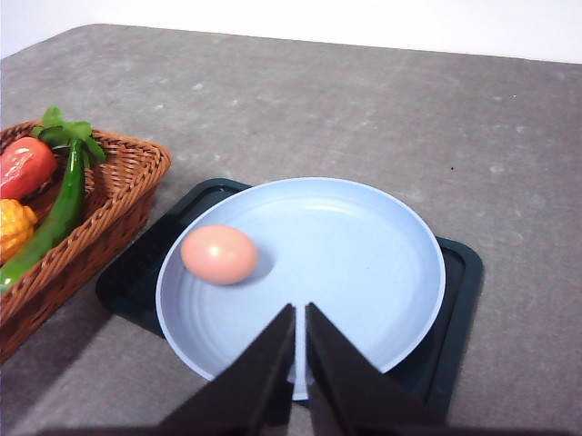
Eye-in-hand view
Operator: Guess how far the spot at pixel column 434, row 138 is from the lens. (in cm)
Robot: 44.7
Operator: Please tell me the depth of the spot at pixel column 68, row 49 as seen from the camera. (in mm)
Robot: 748
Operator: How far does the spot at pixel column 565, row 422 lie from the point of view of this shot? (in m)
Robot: 0.230
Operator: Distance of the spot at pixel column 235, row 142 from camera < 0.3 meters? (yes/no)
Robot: no
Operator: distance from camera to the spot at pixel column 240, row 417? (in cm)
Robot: 6.7
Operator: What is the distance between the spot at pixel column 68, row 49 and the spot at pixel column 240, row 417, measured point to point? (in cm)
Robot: 86.1
